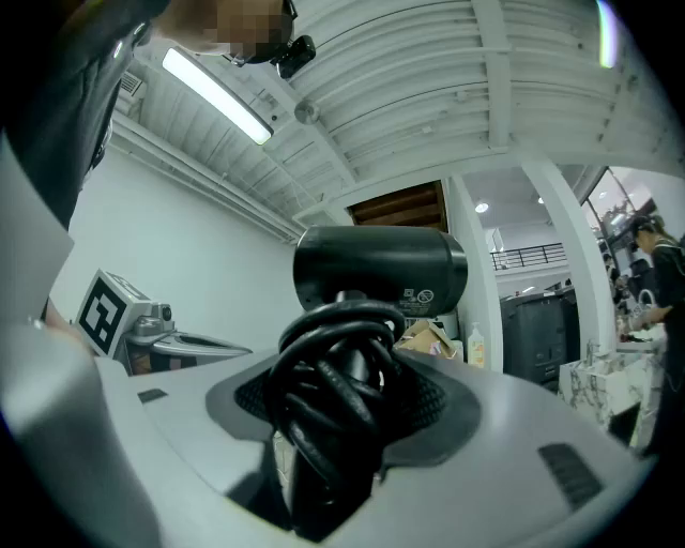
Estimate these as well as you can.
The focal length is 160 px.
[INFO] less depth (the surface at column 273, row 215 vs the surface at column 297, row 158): The surface at column 297, row 158
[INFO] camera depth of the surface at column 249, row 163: 5.5 feet
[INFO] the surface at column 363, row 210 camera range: 7.4 feet
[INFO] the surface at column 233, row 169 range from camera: 5.7 feet
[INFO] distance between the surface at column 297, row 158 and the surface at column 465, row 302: 9.3 feet
